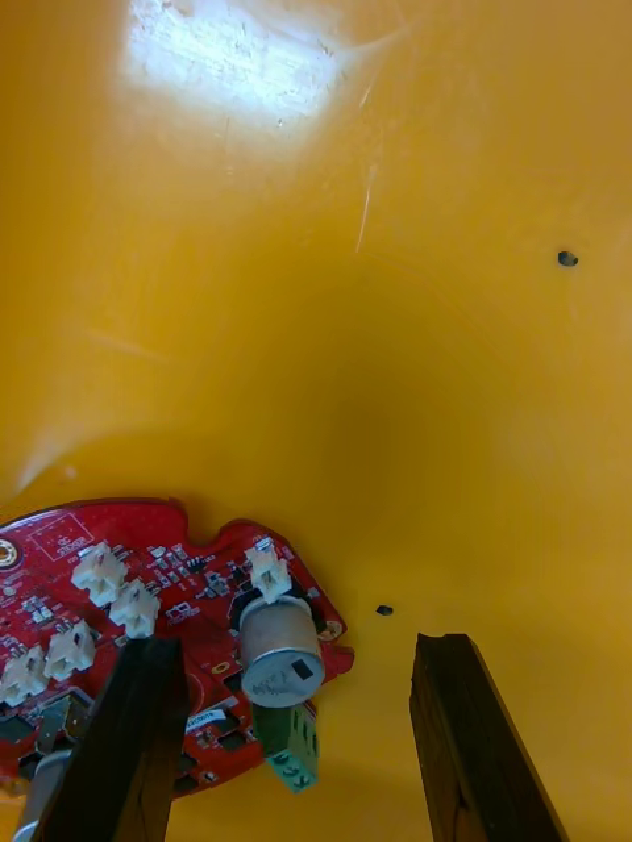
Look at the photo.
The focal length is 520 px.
(1) check: width of the silver cylindrical component at [279, 653] < 1.1 inches? Answer yes or no.
Solution: yes
